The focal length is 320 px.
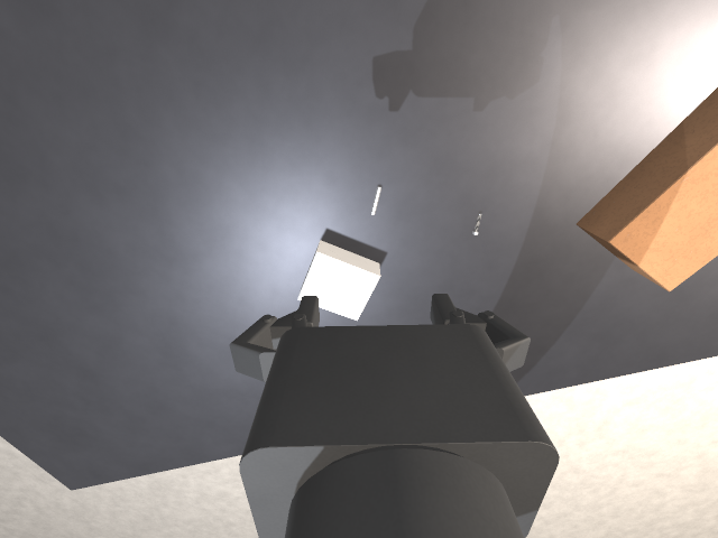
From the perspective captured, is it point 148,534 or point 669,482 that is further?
point 148,534

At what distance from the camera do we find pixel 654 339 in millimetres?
431

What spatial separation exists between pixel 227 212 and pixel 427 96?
0.242 m

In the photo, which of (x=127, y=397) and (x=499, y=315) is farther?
(x=127, y=397)

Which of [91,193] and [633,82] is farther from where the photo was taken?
[91,193]

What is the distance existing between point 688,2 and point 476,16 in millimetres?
177

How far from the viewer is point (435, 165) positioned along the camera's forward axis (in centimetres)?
33.0

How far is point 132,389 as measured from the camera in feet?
1.595

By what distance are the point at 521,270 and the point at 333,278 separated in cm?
22.7

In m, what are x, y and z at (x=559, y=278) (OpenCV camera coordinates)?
(0.246, 0.012, 0.390)

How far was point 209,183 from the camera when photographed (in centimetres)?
34.1

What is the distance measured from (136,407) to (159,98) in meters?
0.463

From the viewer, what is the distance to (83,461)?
22.49 inches

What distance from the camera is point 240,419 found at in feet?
1.690

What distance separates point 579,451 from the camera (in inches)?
59.43

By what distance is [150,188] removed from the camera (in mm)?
345

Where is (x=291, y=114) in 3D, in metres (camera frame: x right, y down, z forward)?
(-0.066, -0.151, 0.310)

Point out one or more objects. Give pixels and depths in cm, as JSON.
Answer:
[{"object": "bolt", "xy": [477, 224], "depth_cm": 35.4}, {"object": "box", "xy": [340, 280], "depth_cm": 35.5}]
